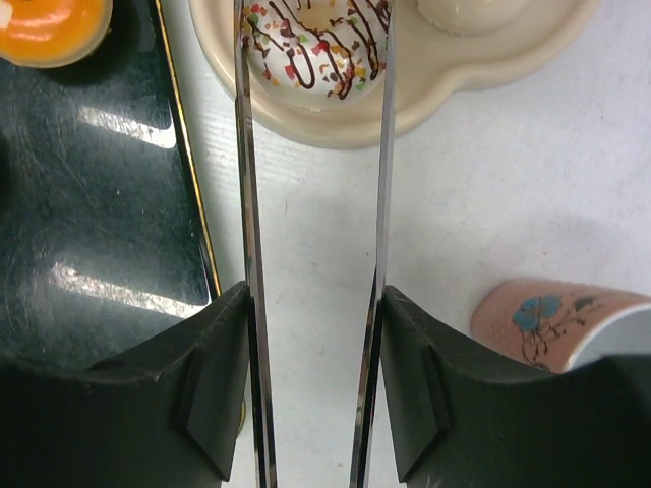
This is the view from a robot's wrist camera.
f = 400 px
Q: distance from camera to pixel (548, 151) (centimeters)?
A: Roughly 25.3 centimeters.
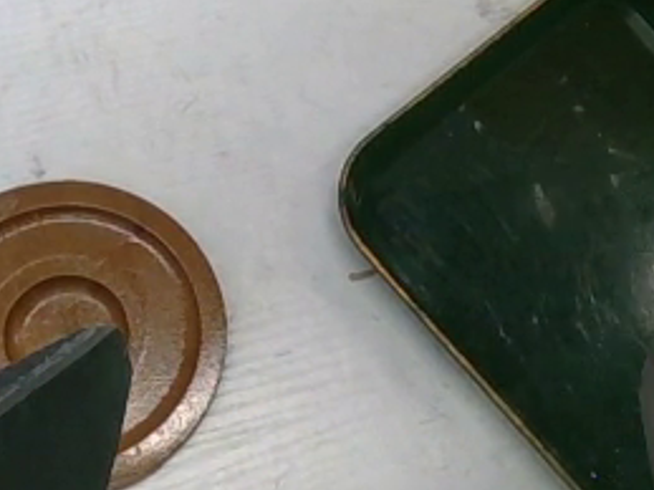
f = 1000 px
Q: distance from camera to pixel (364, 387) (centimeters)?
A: Roughly 36.3 centimeters.
